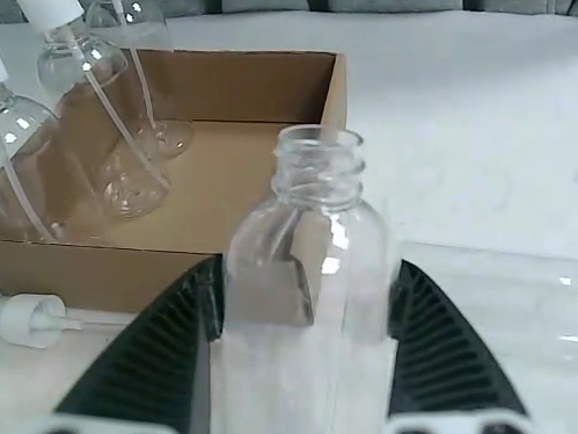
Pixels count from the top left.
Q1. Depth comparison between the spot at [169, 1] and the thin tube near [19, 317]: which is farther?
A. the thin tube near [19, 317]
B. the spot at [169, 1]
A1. B. the spot at [169, 1]

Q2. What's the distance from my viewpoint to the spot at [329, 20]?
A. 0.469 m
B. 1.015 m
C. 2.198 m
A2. A. 0.469 m

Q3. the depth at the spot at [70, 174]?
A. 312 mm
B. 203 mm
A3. A. 312 mm

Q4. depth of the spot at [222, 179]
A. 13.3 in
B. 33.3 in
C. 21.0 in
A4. A. 13.3 in

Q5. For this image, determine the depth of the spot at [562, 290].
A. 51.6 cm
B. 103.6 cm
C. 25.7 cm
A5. C. 25.7 cm

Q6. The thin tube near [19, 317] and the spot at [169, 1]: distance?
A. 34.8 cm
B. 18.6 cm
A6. A. 34.8 cm

